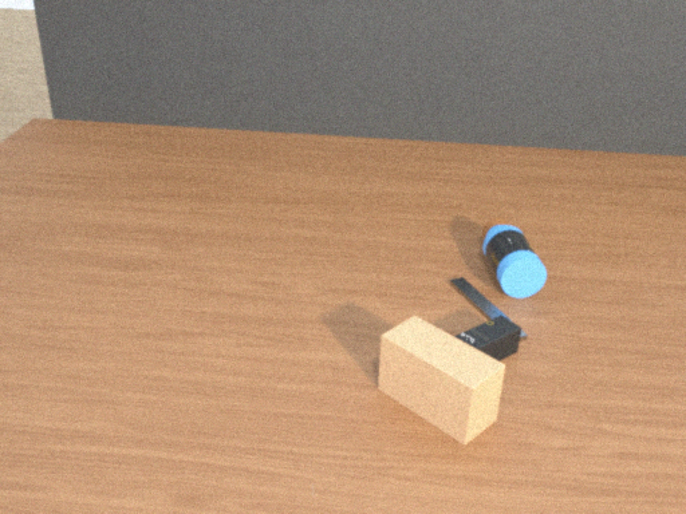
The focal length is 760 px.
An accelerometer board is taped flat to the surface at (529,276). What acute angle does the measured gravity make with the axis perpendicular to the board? ~90 degrees
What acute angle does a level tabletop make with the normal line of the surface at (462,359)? ~90 degrees
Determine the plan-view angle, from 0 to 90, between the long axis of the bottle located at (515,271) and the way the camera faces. ~7 degrees
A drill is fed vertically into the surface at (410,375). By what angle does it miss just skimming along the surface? ~0 degrees
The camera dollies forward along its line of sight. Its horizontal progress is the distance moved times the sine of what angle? ~60 degrees
